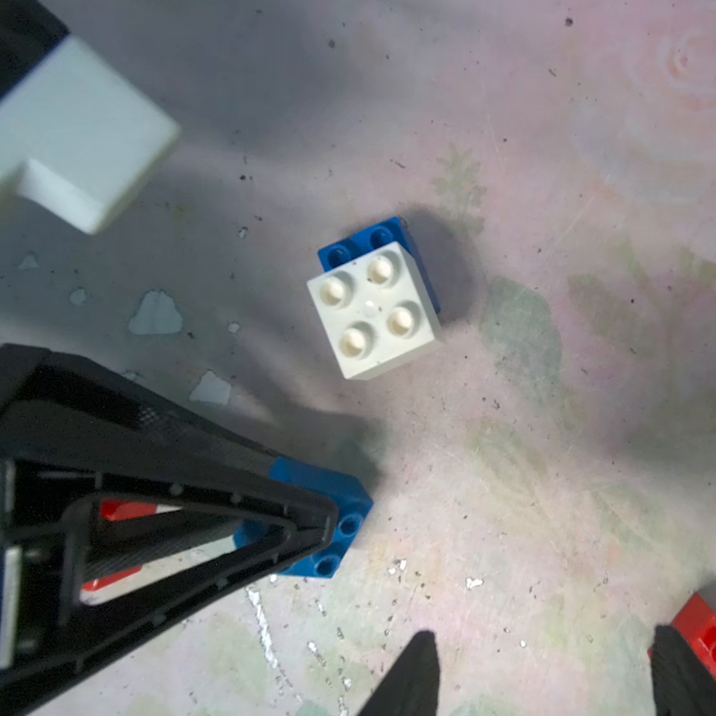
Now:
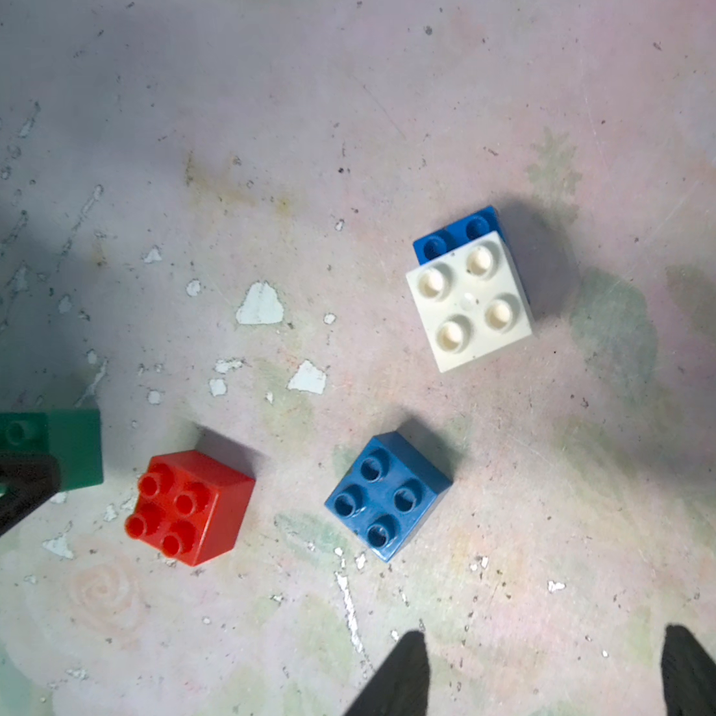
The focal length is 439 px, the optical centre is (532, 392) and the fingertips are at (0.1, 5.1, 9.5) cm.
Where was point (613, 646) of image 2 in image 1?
[530, 635]
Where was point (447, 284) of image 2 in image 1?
[348, 292]
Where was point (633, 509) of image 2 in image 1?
[545, 503]
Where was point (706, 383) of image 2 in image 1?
[607, 383]
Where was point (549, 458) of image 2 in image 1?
[463, 459]
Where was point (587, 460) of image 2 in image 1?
[499, 459]
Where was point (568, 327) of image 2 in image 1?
[478, 333]
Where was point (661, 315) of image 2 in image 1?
[564, 320]
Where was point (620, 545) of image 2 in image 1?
[533, 538]
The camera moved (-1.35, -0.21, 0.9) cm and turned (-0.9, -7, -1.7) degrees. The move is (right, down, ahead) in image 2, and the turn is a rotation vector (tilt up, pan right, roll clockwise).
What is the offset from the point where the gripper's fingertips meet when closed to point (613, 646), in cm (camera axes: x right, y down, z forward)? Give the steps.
In image 1: (530, 635)
Lens distortion: small
With the camera's turn undone = (530, 635) rotated by (0.9, 7, 1.7) degrees = (577, 628)
Parallax in x = 577 - 613 = -36 px
Pixels from centre = 577 - 532 = 45 px
Depth = (focal length * move right - pixels from centre * move ahead) / parallax = (439 * (-1.35) - 45 * 0.9) / (-36) = (-592.65 - 40.5) / (-36) = -633.15 / (-36) = 17.6 cm
Right of the camera ~ 3.2 cm
Down from the camera ~ 9.5 cm
Offset = (right, down, depth) - fingertips = (3.2, 9.5, 17.6) - (0.1, 5.1, 9.5) = (3.1, 4.4, 8.1) cm
If I closed now, would that point be between the fingertips? no
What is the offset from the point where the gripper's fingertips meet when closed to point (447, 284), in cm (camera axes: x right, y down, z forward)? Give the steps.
In image 1: (348, 292)
Lens distortion: small
With the camera's turn undone = (348, 292) rotated by (0.9, 7, 1.7) degrees = (411, 285)
Parallax in x = 411 - 447 = -36 px
Pixels from centre = 411 - 532 = -121 px
Depth = (focal length * move right - pixels from centre * move ahead) / parallax = (439 * (-1.35) - (-121) * 0.9) / (-36) = (-592.65 - (-108.9)) / (-36) = -483.75 / (-36) = 13.4 cm
Right of the camera ~ -2.6 cm
Down from the camera ~ -3.1 cm
Offset = (right, down, depth) - fingertips = (-2.6, -3.1, 13.4) - (0.1, 5.1, 9.5) = (-2.7, -8.2, 3.9) cm
If I closed now, would that point be between the fingertips? no
